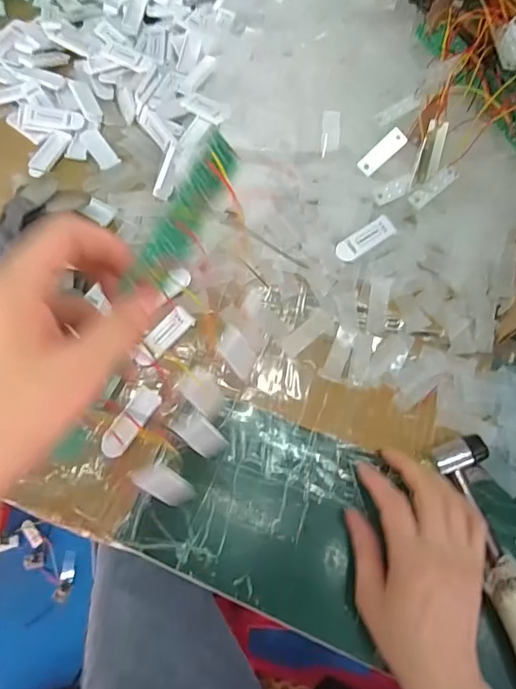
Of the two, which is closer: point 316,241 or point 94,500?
point 94,500

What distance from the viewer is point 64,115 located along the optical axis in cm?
51.6

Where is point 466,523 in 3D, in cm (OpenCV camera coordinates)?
(14.3, 12.2, 33.6)

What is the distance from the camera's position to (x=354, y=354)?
0.423 metres

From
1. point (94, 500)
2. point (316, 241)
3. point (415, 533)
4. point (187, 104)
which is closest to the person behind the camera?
point (415, 533)

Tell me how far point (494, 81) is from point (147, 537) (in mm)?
476

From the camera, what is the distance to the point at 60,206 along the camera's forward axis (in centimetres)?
43.1

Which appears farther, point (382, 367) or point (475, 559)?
point (382, 367)

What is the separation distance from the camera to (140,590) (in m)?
0.555

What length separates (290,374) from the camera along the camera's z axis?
16.64 inches

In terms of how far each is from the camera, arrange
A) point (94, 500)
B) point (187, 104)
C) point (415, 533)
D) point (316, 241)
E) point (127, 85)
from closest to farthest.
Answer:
point (415, 533) < point (94, 500) < point (316, 241) < point (187, 104) < point (127, 85)

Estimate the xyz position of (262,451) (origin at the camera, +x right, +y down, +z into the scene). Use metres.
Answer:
(0.004, 0.086, 0.407)

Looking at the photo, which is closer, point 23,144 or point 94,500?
point 94,500

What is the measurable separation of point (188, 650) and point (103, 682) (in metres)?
0.086

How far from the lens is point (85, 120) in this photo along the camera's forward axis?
0.520 m

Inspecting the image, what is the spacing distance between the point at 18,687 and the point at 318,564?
877mm

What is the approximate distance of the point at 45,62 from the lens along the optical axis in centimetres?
56.3

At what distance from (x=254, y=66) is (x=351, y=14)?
120 mm

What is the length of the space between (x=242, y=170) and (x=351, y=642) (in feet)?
1.283

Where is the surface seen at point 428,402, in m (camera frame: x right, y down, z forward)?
(0.145, 0.048, 0.411)

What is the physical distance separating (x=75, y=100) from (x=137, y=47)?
0.098m

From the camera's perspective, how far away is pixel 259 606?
371 mm

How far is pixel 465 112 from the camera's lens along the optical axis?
1.349ft
